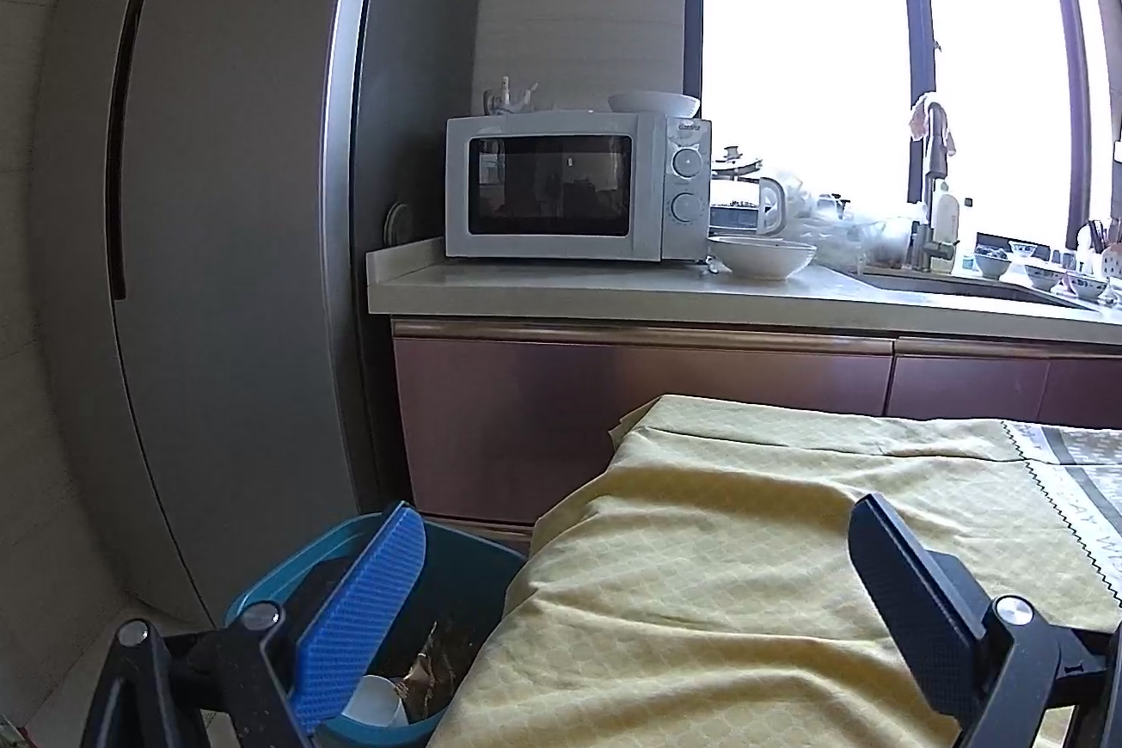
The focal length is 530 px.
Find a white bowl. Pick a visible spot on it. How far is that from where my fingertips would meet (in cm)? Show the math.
Where the fingertips would meet: at (633, 491), depth: about 13.1 cm
White bowl: at (756, 256), depth: about 81.5 cm
Ahead = object depth - fingertip depth = 81.5 - 13.1 = 68.4 cm
Right of the fingertips: about 19.2 cm
Down from the fingertips: about -18.8 cm
Distance = sqrt(ahead^2 + right^2 + down^2) = sqrt(68.4^2 + 19.2^2 + (-18.8)^2) = 73.5 cm
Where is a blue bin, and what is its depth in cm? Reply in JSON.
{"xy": [464, 579], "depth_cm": 37.8}
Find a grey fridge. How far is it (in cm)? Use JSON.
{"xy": [259, 66], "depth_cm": 49.2}
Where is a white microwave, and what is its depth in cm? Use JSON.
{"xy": [536, 183], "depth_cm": 83.7}
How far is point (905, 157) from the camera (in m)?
1.273
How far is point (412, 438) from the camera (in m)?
0.738
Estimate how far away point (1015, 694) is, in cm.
4.3
